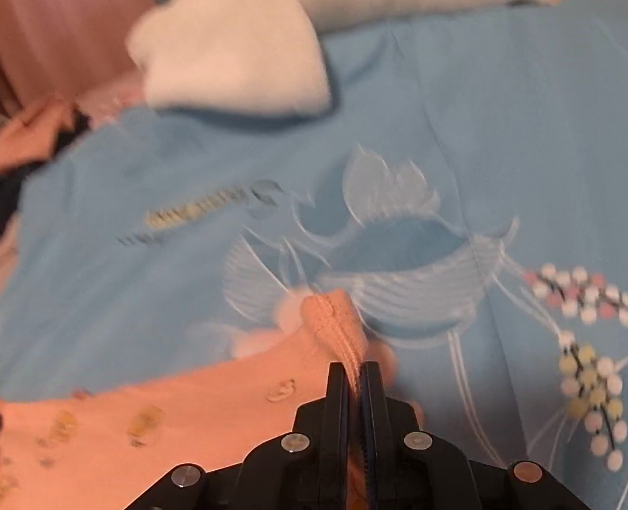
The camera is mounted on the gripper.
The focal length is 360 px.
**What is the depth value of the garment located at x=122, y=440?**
That's 0.184 meters.

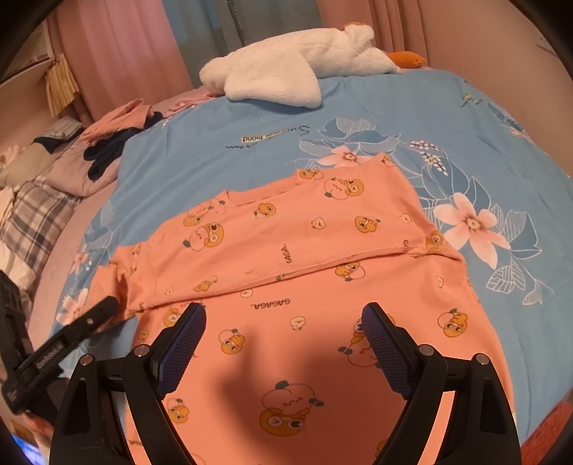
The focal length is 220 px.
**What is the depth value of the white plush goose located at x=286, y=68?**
That's 0.401 meters.

